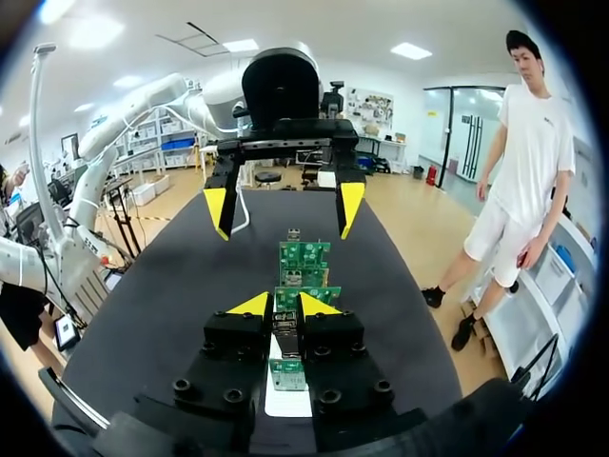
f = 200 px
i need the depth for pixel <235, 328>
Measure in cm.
It's about 7.1cm away.
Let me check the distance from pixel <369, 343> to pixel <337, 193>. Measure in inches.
Close to 10.1in.
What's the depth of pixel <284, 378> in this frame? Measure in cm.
Maybe 14.7cm.
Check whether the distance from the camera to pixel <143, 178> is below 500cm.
yes
